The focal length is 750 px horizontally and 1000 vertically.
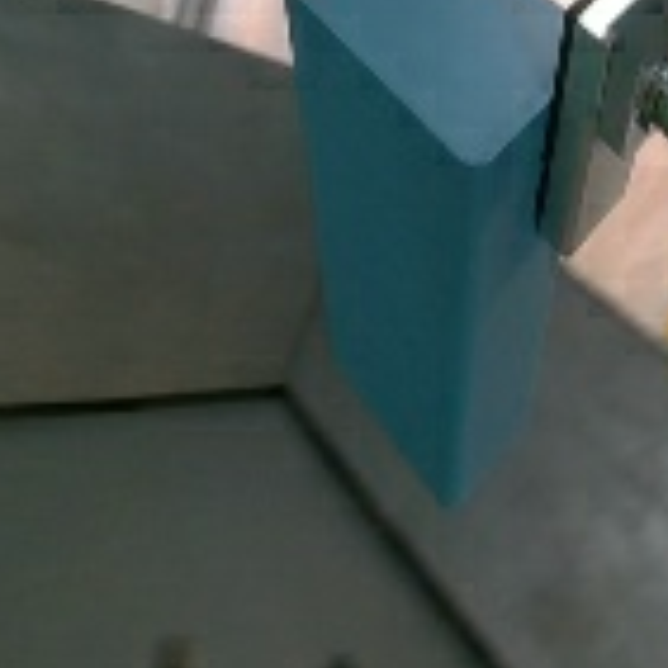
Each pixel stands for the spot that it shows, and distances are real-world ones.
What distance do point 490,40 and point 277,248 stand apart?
1.548 ft

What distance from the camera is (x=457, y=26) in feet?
0.391

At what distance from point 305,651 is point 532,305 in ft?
0.961

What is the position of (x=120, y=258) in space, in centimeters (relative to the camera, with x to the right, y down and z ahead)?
(-13.6, -3.8, 49.7)

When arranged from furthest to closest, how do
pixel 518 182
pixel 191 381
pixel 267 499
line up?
pixel 191 381 → pixel 267 499 → pixel 518 182

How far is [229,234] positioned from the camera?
0.556 meters

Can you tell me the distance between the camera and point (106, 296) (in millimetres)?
488

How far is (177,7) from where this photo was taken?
40.47 inches

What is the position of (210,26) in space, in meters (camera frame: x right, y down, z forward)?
(-0.167, -0.317, 1.016)

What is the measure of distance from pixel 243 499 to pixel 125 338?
109mm

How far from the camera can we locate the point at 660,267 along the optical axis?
1.938ft

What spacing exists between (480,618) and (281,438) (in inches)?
6.72

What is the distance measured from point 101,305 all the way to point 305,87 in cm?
37.4

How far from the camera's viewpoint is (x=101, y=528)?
414mm

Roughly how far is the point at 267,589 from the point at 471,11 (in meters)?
0.346

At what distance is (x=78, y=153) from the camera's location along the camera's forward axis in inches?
19.10

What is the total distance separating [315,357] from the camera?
579mm

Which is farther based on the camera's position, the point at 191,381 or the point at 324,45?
the point at 191,381

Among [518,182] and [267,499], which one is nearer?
[518,182]

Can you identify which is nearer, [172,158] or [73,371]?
[73,371]

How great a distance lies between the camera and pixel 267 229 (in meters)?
0.579

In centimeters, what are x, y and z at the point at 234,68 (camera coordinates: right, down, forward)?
(-7.7, -15.5, 57.8)

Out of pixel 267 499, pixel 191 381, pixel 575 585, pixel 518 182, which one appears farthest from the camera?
pixel 191 381
